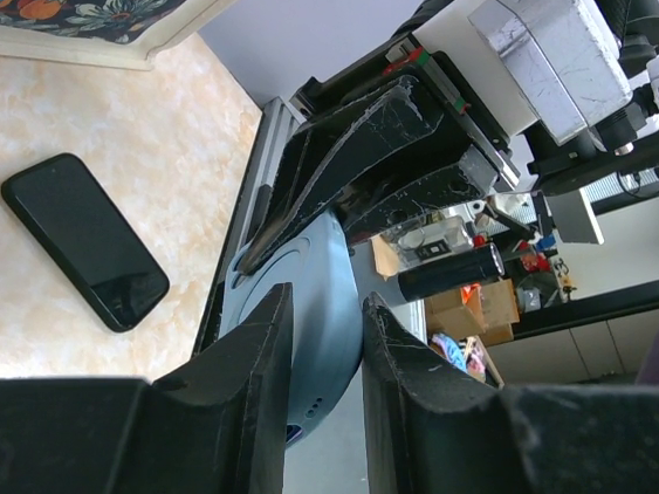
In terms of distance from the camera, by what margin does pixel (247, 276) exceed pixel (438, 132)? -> Approximately 4.2 cm.
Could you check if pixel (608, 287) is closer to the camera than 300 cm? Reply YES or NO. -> NO
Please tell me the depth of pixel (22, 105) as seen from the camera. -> I'd estimate 37.0 cm.
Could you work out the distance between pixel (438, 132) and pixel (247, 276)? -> Straight line: 11.1 cm.
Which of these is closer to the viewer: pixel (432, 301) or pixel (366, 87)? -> pixel (366, 87)
